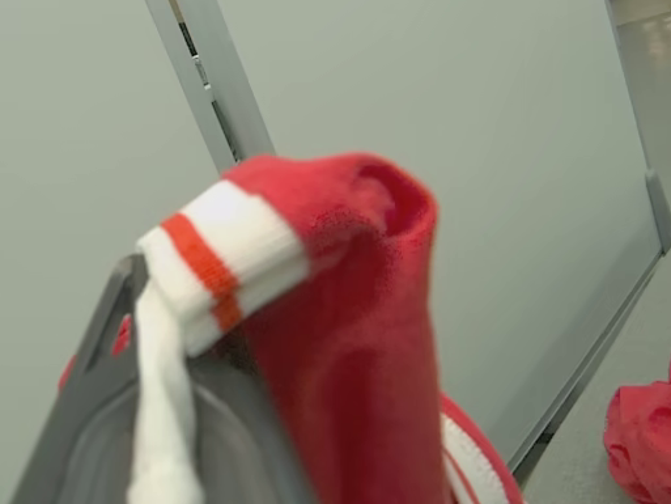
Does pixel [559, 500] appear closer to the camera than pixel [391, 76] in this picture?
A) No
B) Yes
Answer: B)
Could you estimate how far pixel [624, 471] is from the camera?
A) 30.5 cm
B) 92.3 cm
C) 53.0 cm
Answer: C)
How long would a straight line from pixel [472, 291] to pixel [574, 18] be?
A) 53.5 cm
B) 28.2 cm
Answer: A)
